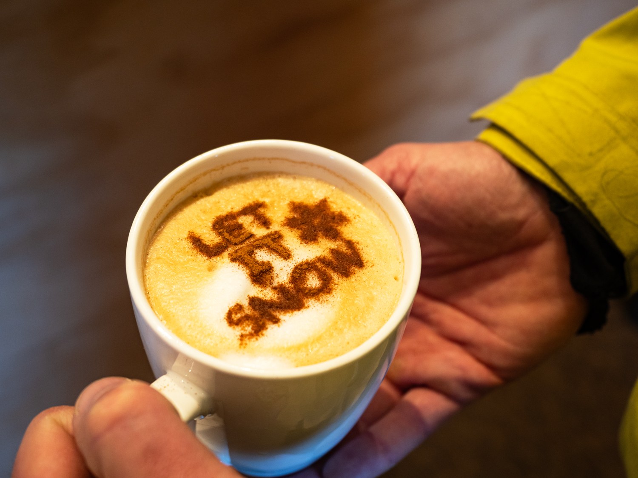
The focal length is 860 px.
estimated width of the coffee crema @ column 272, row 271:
8.3 cm
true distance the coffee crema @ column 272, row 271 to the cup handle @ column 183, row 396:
5.1 cm
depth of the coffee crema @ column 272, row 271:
27.6 cm
